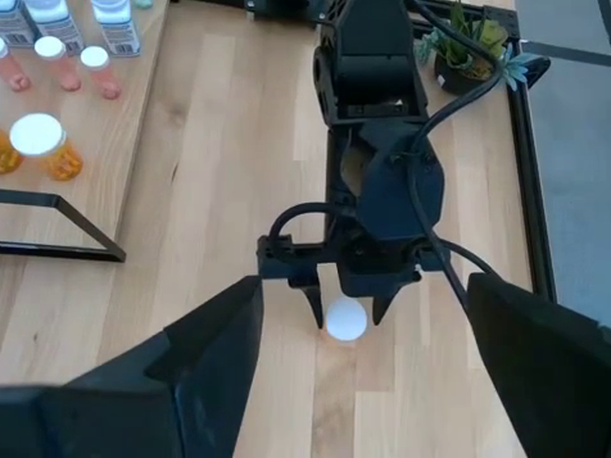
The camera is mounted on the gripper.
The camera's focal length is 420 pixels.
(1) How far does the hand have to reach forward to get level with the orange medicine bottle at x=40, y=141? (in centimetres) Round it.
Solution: Still 30 centimetres.
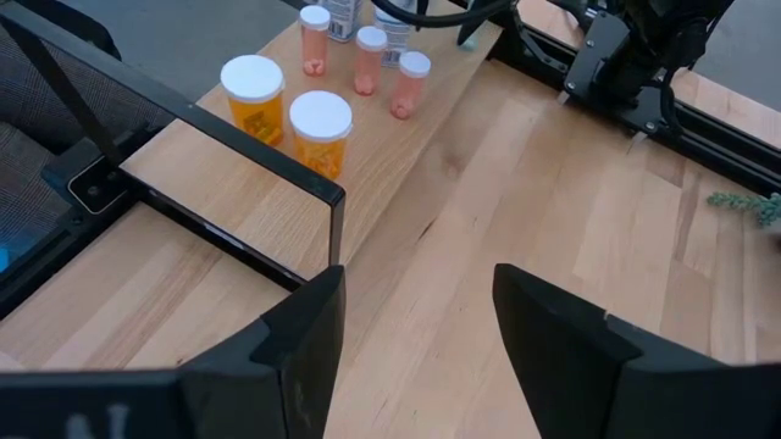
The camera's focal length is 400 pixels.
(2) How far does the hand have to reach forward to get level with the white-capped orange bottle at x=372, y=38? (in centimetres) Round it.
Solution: Still 28 centimetres.
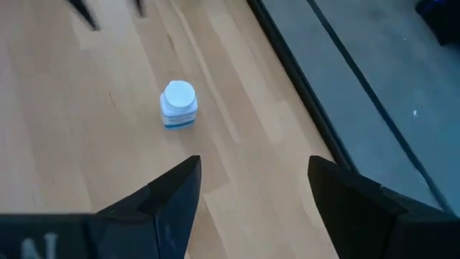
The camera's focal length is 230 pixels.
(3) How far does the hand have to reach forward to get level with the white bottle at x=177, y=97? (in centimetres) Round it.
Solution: Still 20 centimetres.
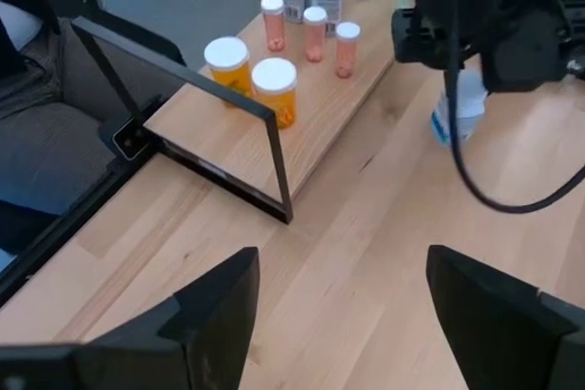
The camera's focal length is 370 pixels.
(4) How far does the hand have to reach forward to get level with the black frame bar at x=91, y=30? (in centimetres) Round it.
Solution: Still 23 centimetres.
